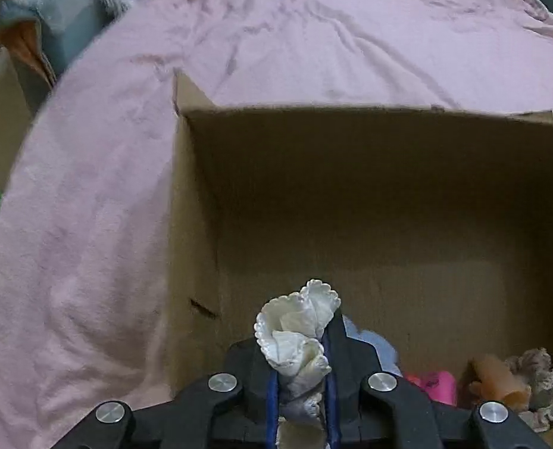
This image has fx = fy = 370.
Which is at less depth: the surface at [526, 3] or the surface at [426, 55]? The surface at [426, 55]
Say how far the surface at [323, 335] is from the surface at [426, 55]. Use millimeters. 626 mm
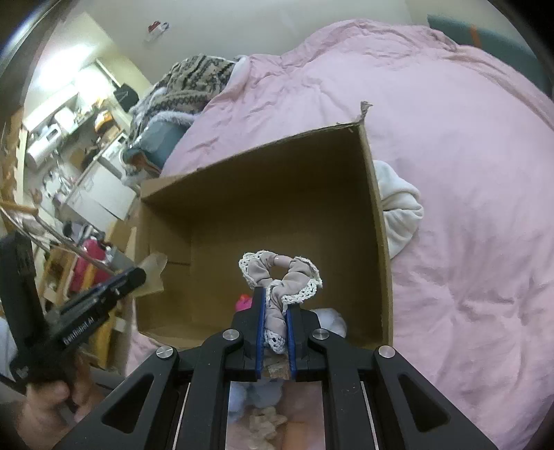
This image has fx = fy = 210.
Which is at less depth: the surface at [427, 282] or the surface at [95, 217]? The surface at [427, 282]
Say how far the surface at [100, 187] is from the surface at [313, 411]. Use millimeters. 2874 mm
